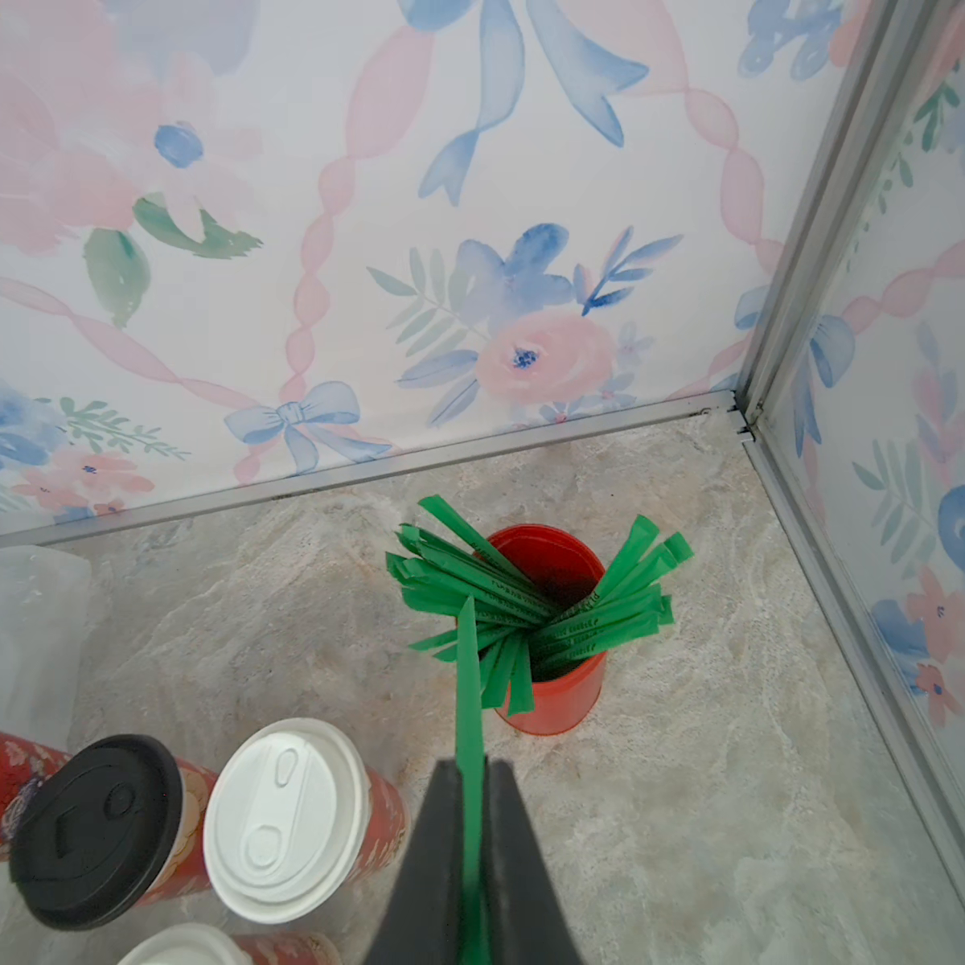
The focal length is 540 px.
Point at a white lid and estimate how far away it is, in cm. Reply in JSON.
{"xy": [289, 806], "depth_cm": 28.5}
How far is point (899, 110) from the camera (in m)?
0.358
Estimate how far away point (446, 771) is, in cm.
8.8
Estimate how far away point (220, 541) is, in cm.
60.1
